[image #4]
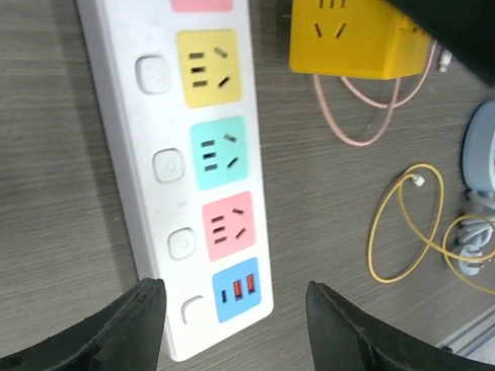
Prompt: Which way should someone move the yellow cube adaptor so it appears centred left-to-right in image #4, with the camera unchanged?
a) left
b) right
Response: a) left

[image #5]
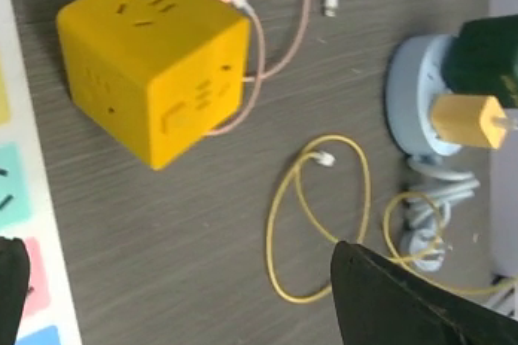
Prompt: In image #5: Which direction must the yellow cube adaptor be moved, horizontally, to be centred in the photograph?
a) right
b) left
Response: a) right

